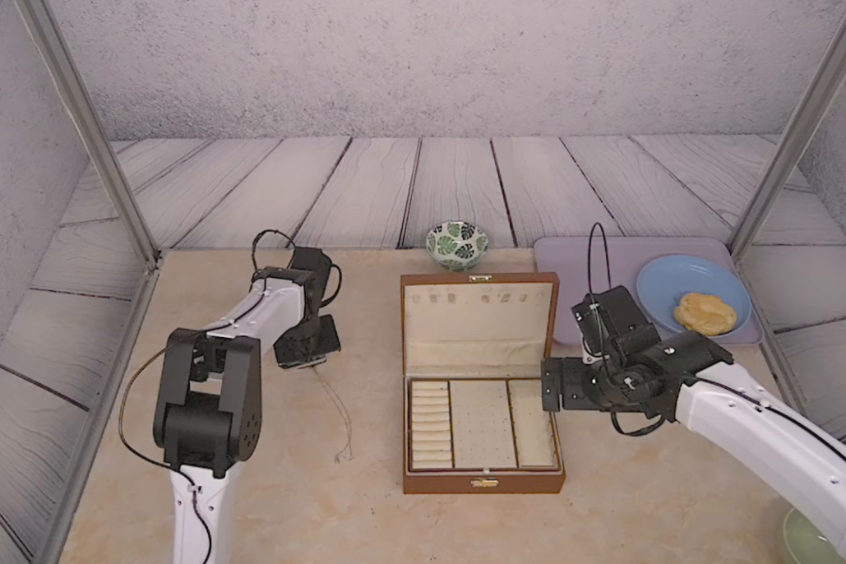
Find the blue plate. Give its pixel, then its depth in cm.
(660, 288), 113.1 cm
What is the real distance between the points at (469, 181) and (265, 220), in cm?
40.5
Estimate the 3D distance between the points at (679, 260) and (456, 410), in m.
0.57
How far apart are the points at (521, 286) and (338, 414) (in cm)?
35.8
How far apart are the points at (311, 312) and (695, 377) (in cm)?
48.6
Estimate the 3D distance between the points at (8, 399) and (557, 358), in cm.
73.2
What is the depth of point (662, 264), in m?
1.18
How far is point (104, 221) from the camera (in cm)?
112.2
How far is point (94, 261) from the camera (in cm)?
108.7
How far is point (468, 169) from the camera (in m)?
1.13
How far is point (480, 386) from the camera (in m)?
0.96
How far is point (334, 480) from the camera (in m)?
0.93
